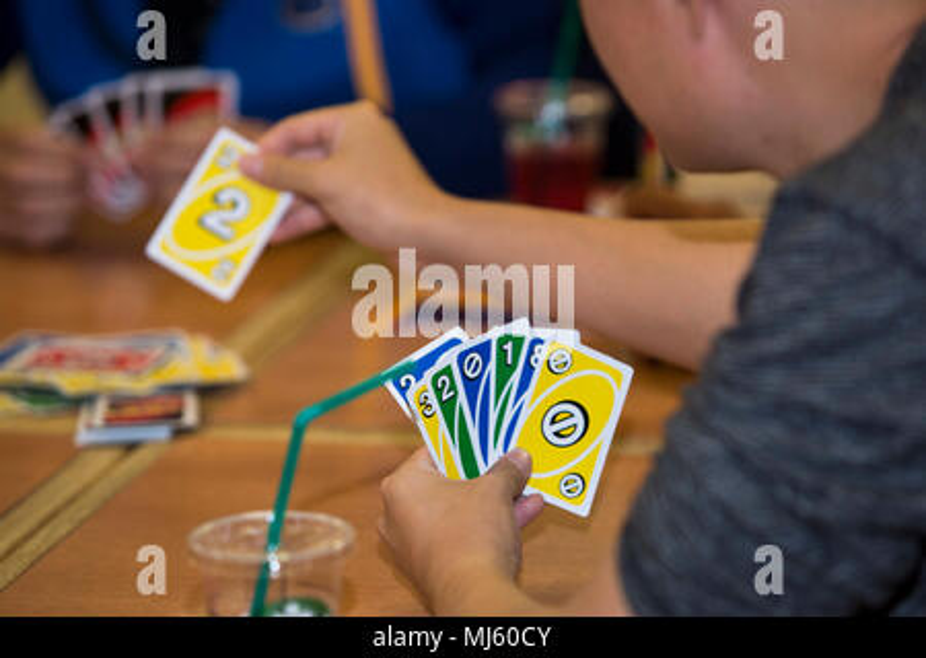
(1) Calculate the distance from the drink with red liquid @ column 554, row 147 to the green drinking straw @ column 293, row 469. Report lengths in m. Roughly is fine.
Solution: Approximately 0.9 metres
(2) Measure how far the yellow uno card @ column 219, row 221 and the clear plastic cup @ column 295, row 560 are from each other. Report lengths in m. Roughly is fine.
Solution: Approximately 0.3 metres
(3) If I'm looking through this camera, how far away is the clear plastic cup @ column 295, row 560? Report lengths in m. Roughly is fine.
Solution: Approximately 1.0 metres
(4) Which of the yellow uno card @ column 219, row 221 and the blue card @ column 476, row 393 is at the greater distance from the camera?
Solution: The yellow uno card
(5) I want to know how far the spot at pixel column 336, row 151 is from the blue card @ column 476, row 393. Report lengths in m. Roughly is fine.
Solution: Approximately 0.3 metres
